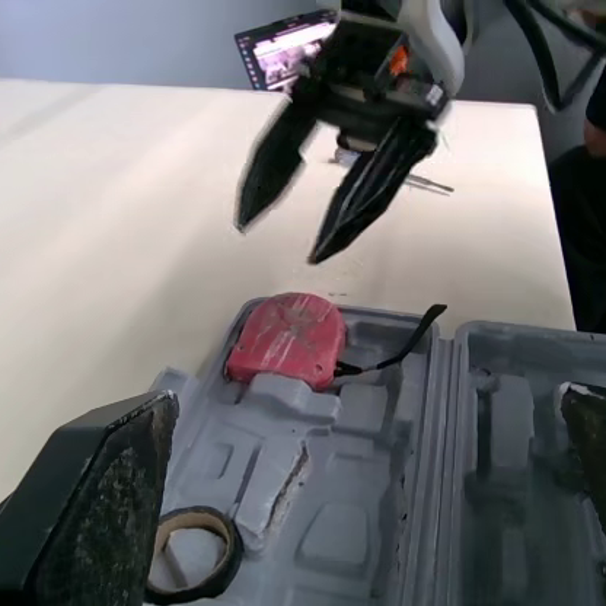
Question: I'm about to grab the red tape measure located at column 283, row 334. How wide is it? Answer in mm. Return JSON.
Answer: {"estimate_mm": 59}

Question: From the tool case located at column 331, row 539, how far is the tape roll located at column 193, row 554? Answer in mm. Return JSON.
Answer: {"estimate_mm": 56}

